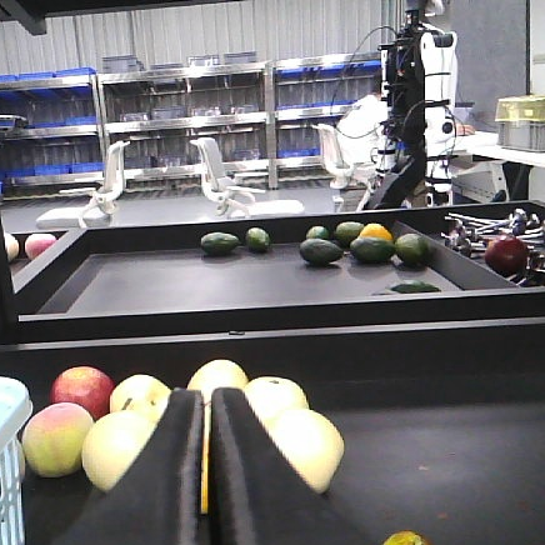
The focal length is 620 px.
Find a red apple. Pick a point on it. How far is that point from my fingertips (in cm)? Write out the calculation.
Where the fingertips would meet: pixel (205, 434), depth ≈ 12.0 cm
Red apple: pixel (506, 255), depth ≈ 117.8 cm
Forward = object depth − fingertip depth = 117.8 − 12.0 = 105.8 cm
Right of the fingertips ≈ 57.1 cm
Down from the fingertips ≈ -7.8 cm
Straight-line distance = √(forward² + right² + down²) = √(105.8² + 57.1² + (-7.8)²) = 120.5 cm
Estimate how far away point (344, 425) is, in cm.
71.2
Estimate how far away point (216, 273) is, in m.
1.366
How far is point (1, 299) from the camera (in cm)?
89.0
